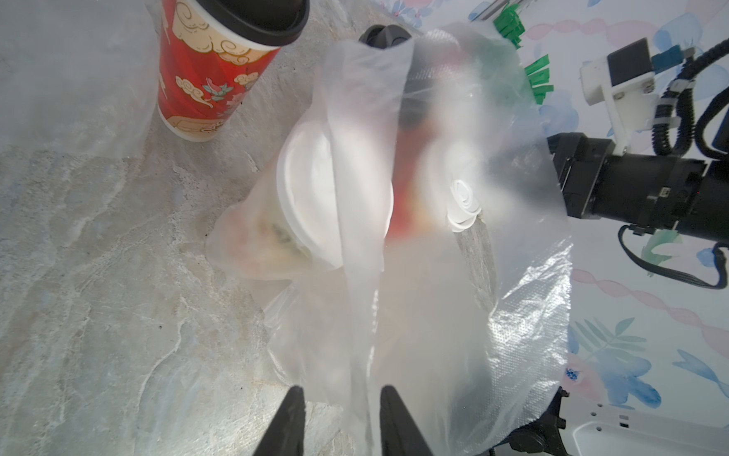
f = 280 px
distance pixel 567,158 and pixel 152,150
Measure in cm. Leave out the unit.
Answer: 38.6
Pick the farther one: pixel 183,85 or pixel 592,48.
Answer: pixel 592,48
Tell me the distance from the camera to pixel 617,252. Measure in cm. Leave out the unit.
Answer: 60.2
What is the depth value of pixel 567,158 in cm? Leave out the unit.
Answer: 26.6
Report the depth value at pixel 152,150. Measure in cm. Leave out the unit.
Answer: 25.6
Need the closer of pixel 561,17 and pixel 140,174 to the camera.
Answer: pixel 140,174
